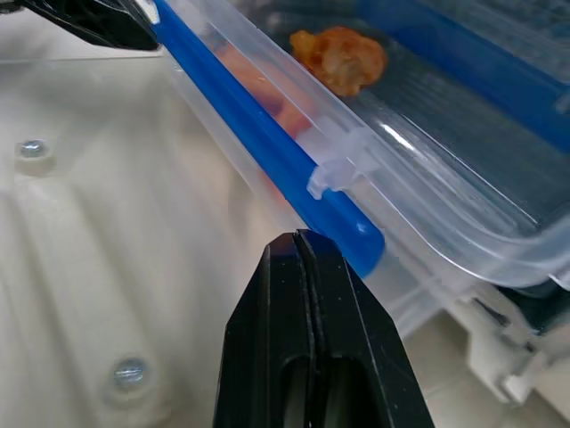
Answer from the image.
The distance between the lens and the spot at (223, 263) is 178 millimeters.
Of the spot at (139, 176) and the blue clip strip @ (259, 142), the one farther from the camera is the spot at (139, 176).
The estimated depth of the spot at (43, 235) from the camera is 161 millimeters.
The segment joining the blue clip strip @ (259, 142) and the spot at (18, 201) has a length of 129 millimeters.
